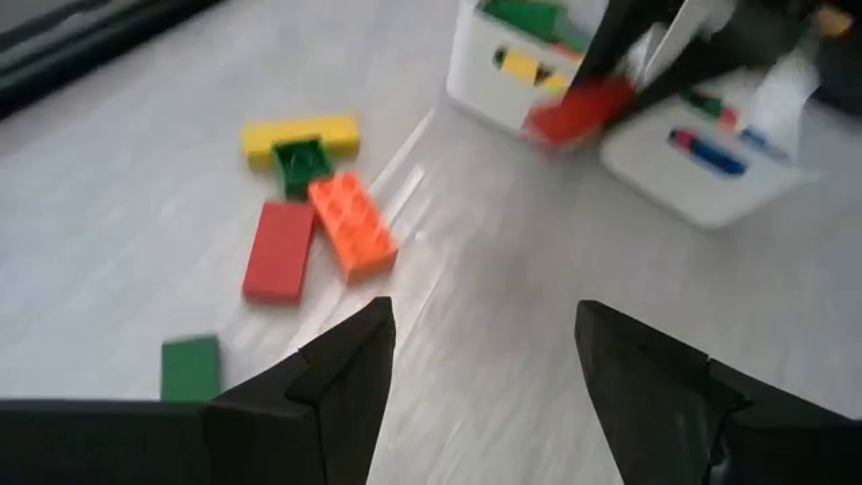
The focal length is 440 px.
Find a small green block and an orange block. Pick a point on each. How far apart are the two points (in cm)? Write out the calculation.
Small green block: pixel (303, 163), depth ≈ 28.0 cm
Orange block: pixel (367, 248), depth ≈ 25.5 cm
Gap in the image plane ≈ 7.1 cm
Depth gap = 28.0 - 25.5 = 2.5 cm
Distance = √(gap in the image plane² + depth gap²) = √(7.1² + 2.5²) = 7.5 cm
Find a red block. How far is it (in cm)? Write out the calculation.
Pixel: (286, 227)
Opposite edges: (253, 247), (306, 257)
Size in the image = √((306 - 253)² + (257 - 247)²) = 54 px
True size ≈ 3.0 cm
Distance from the camera = focal length · true size / size in the image = 440 · 3.0 / 54 = 24.4 cm
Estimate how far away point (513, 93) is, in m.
0.329
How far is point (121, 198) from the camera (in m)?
0.260
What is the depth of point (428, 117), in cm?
35.3
